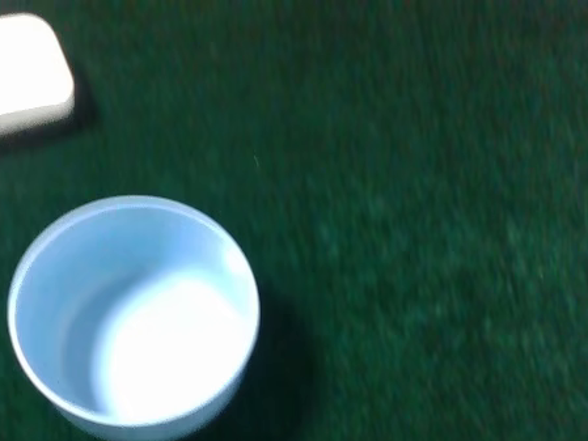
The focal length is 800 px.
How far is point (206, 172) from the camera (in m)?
0.467
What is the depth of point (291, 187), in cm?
46.5
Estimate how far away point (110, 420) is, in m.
0.348
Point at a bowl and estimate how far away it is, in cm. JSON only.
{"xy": [132, 304], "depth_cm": 42.7}
